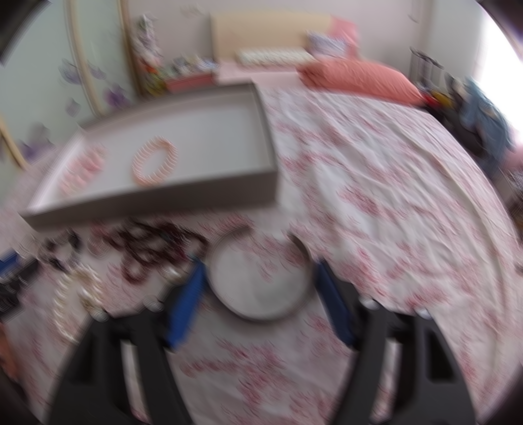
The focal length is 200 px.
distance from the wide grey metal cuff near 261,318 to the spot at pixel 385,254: 3.8in
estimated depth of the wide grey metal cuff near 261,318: 4.0in
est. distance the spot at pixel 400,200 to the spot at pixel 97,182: 12.5in
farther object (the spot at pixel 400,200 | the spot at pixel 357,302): the spot at pixel 400,200
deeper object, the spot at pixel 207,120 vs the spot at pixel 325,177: the spot at pixel 207,120
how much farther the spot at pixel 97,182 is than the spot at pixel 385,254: 2.0in
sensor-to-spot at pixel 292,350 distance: 3.6in
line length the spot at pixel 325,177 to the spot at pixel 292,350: 5.3in
